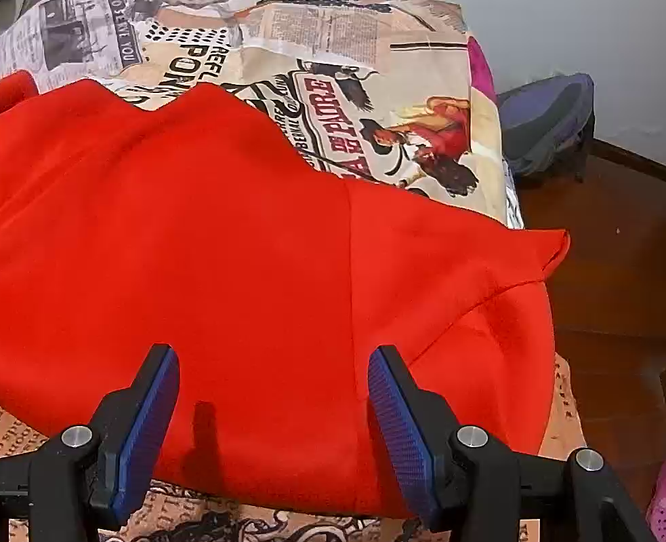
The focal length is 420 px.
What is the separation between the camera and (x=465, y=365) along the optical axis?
16.7 centimetres

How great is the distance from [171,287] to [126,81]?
0.350m

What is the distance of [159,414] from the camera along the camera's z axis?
90 mm

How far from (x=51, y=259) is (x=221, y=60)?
1.310 feet

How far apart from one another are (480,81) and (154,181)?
525 millimetres

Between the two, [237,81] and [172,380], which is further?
[237,81]

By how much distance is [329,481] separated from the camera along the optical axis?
0.464 feet

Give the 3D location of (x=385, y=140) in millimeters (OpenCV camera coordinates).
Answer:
(62, -144, 451)

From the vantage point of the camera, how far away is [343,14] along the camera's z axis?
1.681ft

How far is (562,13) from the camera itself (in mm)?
1047

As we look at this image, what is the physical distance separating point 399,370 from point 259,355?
7.7 centimetres

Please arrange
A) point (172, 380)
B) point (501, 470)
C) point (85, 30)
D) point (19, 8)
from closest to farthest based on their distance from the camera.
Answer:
1. point (501, 470)
2. point (172, 380)
3. point (85, 30)
4. point (19, 8)

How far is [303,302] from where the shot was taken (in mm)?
185

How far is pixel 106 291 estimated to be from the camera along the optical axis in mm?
171

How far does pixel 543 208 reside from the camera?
47.17 inches

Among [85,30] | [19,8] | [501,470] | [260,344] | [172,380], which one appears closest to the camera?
[501,470]

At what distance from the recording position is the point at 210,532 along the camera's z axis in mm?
139

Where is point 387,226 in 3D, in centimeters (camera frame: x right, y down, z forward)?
(2.9, -2.3, 21.6)

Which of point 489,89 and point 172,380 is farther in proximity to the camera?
point 489,89

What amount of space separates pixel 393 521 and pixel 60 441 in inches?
5.93

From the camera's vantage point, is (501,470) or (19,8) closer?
(501,470)

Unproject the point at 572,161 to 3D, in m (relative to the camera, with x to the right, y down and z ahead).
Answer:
(0.843, -0.361, 1.243)

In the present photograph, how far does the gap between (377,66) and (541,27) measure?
1.035m
